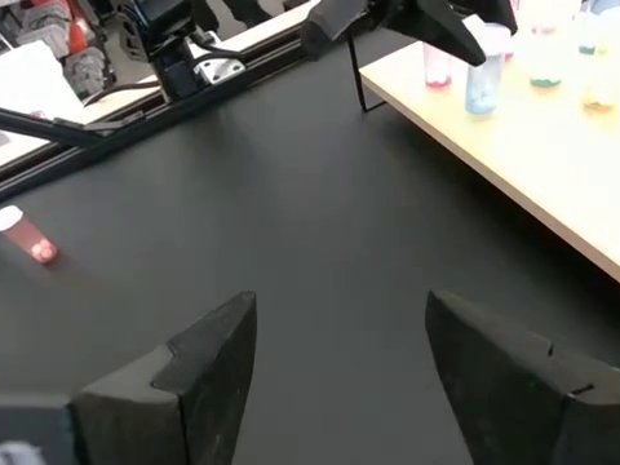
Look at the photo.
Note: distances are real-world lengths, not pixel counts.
- How far is point 118,376 from point 521,36?
- About 450 mm.
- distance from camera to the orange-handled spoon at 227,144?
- Not in the image.
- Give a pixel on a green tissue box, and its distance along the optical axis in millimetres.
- Not in the image.
- Which is at less depth: point 590,168 or point 173,306?
- Point 590,168.
